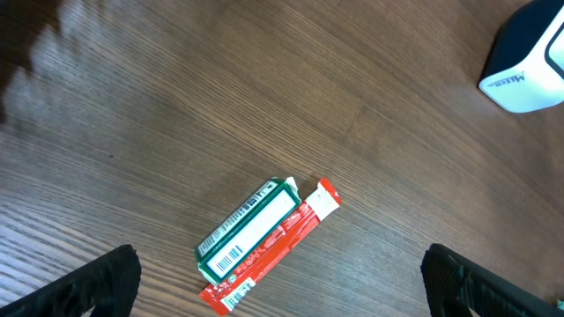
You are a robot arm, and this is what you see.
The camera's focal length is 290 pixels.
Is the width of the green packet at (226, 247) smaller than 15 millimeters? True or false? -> False.
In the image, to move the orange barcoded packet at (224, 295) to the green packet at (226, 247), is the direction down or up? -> Up.
